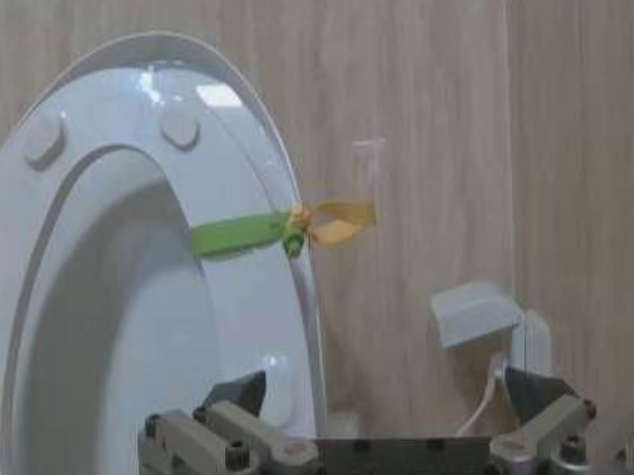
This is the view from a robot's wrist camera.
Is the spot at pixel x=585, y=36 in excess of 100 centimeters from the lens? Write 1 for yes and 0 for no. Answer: 0
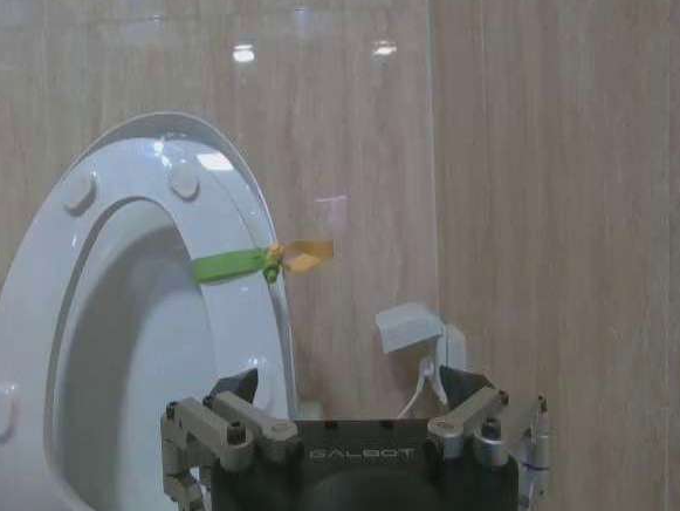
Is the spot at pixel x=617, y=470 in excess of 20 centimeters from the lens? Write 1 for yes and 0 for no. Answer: 1
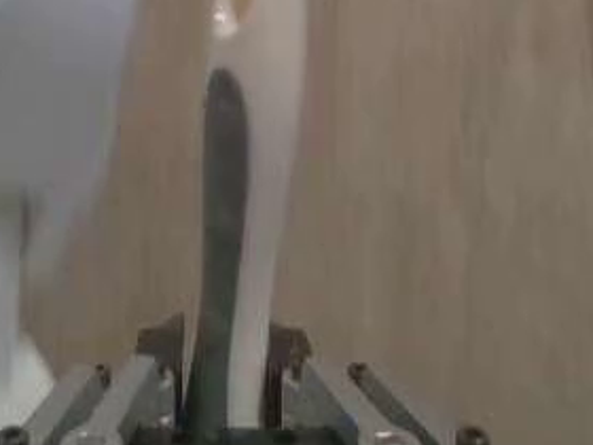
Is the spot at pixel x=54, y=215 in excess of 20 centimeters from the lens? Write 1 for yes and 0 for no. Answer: 1
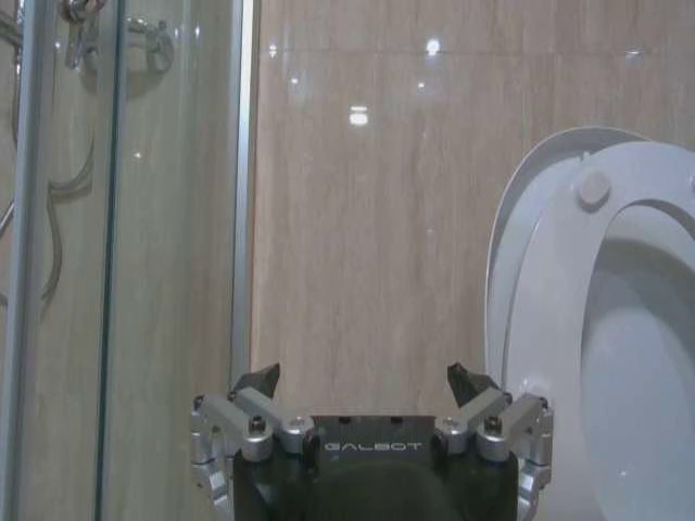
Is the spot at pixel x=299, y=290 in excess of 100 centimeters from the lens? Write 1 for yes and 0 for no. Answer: 0
